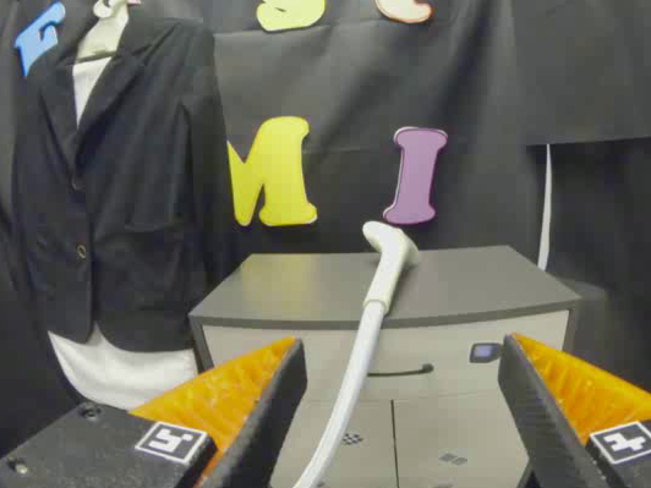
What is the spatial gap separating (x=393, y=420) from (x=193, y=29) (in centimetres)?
75.3

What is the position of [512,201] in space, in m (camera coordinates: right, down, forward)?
(0.482, -0.120, 0.940)

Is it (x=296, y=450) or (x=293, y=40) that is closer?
(x=296, y=450)

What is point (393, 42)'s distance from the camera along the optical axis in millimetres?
874

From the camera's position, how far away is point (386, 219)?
1019 mm

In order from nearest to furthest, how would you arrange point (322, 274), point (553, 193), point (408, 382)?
point (408, 382)
point (322, 274)
point (553, 193)

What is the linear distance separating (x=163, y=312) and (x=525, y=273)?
0.574 metres

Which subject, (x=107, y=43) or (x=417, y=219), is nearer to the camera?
(x=107, y=43)

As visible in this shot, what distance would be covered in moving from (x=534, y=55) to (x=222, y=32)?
2.731 ft

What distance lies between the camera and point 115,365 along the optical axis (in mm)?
605

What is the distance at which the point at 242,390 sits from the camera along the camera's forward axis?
115mm

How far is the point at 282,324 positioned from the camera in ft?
1.568

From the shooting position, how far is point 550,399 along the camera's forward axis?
92 millimetres

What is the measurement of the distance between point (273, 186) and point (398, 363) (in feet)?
2.162

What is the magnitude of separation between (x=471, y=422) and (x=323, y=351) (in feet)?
0.823

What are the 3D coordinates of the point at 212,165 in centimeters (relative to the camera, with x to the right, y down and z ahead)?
(-18.9, -13.8, 61.4)

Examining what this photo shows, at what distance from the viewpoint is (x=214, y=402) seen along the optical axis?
106 mm

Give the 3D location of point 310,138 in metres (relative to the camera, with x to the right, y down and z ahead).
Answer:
(-0.045, -0.299, 0.963)

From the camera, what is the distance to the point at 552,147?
85.8 cm

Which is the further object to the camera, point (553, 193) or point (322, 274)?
point (553, 193)

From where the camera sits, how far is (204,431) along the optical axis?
0.298ft

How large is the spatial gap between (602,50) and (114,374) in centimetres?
116.2

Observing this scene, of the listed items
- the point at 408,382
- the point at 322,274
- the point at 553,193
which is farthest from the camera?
the point at 553,193
